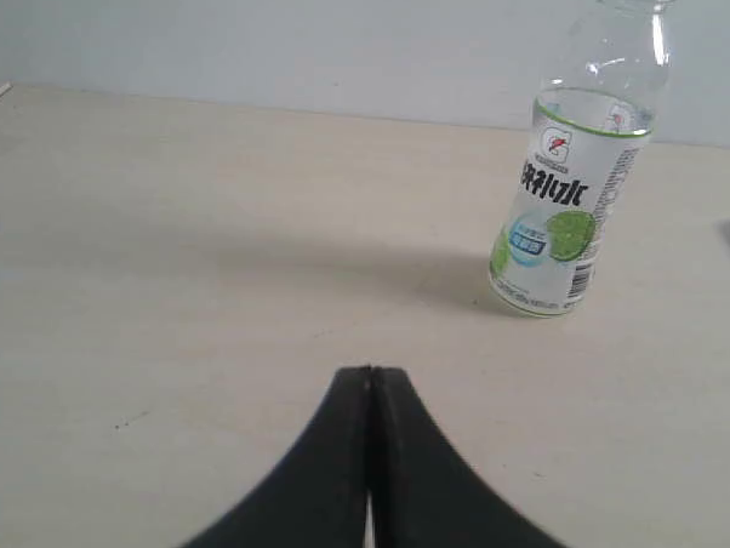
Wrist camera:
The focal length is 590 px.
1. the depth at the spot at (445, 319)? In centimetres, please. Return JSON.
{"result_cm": 39.8}
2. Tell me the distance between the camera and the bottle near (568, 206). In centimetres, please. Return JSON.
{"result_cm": 34.7}
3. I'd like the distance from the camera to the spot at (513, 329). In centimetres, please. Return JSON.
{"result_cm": 39.7}
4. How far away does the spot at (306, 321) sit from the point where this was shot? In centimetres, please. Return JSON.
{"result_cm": 38.4}
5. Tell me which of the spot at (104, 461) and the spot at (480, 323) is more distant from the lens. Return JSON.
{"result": "spot at (480, 323)"}
